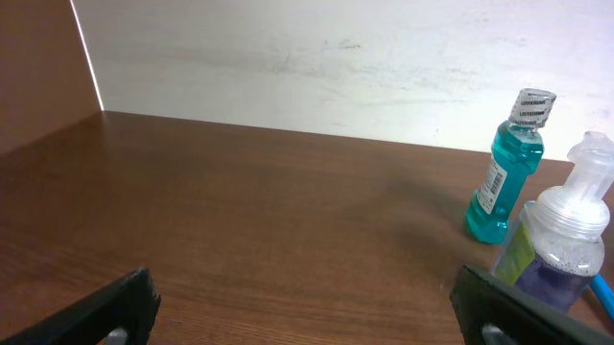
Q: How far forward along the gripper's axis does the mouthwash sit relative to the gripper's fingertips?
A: roughly 22.5 centimeters
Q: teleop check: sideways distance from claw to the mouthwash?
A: 21.1 centimeters right
